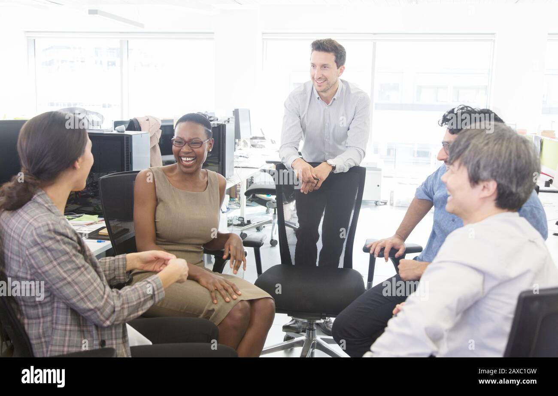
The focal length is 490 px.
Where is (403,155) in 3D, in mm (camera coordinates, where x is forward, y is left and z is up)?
(8086, -2068, 707)

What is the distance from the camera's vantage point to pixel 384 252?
2154mm

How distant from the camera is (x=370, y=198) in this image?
21.3 ft

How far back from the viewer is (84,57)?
8570mm

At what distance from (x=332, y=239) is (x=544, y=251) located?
1.39 metres

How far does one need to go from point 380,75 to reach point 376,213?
9.05 feet

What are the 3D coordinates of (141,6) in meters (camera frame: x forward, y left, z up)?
(7.96, 2.26, 3.13)

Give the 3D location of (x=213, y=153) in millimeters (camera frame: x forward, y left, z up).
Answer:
(3867, 524, 352)

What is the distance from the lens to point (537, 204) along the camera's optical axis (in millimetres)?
1673

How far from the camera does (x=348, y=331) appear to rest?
1.95 m

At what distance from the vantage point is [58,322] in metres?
1.26

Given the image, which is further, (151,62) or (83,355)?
(151,62)

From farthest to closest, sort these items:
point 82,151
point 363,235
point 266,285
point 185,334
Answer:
1. point 363,235
2. point 266,285
3. point 185,334
4. point 82,151

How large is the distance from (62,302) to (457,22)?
7.33m

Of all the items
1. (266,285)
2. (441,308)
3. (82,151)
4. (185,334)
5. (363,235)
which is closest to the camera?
(441,308)

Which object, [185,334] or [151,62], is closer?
[185,334]

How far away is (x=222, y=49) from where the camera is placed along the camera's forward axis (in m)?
7.73

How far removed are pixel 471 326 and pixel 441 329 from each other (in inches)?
4.4

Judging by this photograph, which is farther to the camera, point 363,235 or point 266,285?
point 363,235

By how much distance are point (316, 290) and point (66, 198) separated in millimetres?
1162

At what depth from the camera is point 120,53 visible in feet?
27.7

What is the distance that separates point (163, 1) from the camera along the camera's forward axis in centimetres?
606

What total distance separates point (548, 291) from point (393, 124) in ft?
24.2
